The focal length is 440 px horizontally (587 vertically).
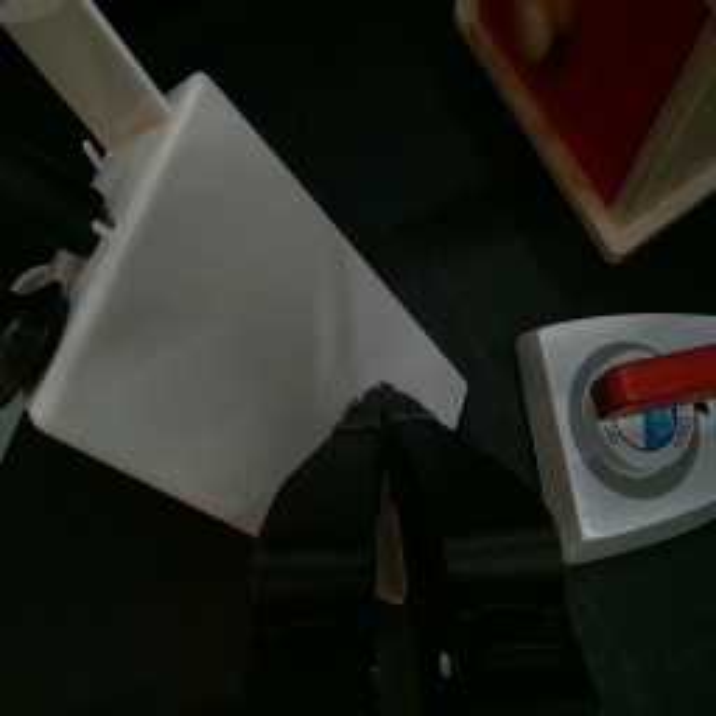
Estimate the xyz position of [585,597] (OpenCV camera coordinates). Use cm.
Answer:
(9.5, 7.6, 18.4)

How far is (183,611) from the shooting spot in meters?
0.21

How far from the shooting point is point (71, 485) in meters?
0.23

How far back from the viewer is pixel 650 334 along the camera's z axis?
0.600 ft

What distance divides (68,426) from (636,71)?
0.21 m

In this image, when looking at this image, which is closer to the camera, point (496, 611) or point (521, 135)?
point (496, 611)

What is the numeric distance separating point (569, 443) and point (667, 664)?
76mm

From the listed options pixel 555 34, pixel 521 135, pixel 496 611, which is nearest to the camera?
pixel 496 611

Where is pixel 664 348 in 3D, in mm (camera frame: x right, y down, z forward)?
(126, -2, 180)

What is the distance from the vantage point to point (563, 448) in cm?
17.7

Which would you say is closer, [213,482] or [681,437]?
[213,482]

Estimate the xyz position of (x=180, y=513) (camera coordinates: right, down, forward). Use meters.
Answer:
(-0.091, 0.059, 0.220)

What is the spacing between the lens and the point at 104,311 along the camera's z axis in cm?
9.1

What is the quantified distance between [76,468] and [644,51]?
302 mm

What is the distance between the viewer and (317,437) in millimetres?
135

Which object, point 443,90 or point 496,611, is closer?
point 496,611

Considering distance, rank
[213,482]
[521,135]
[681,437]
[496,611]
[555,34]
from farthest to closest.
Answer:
[521,135] → [555,34] → [681,437] → [213,482] → [496,611]

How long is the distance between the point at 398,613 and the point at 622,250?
0.17m

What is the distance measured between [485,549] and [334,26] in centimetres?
29.7

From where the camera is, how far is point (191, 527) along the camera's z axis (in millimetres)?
218

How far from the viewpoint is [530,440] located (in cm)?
20.4

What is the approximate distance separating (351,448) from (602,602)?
145 mm

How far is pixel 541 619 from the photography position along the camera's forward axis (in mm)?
71
